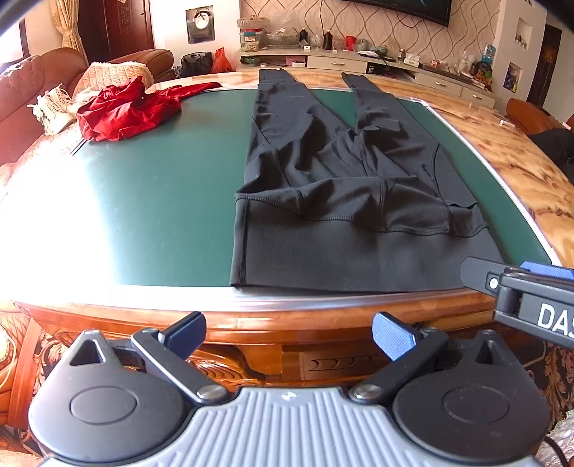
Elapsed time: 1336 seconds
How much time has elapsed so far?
1336 seconds have elapsed.

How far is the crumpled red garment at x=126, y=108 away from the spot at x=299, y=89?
Approximately 38 cm

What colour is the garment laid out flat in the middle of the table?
It is dark grey, close to black.

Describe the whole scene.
A room has a large wooden table with a flat covering on top, and clothing is lying on it. Brown seating stands to the left, while a long counter holding assorted items runs along the back wall beneath a screen. Parts of a robotic gripper fill the bottom of the view, and a robot arm segment reaches in from the right.

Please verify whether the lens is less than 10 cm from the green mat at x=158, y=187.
No

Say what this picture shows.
A gripper is positioned in front of a table where a piece of clothing has been laid out flat, with another bunched up near a far corner.

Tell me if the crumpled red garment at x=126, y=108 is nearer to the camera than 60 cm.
Yes

